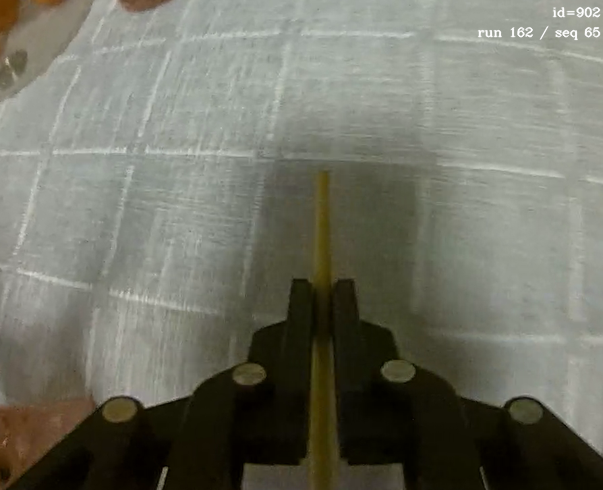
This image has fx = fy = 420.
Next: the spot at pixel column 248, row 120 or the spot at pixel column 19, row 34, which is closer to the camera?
The spot at pixel column 248, row 120.
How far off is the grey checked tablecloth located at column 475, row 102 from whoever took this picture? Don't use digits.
Seven inches.
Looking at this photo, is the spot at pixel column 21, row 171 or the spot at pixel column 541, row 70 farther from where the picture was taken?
The spot at pixel column 21, row 171.
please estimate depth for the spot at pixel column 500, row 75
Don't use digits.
Seven inches.
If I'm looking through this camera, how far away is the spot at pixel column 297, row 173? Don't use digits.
Seven inches.
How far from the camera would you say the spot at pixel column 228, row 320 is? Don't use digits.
Seven inches.
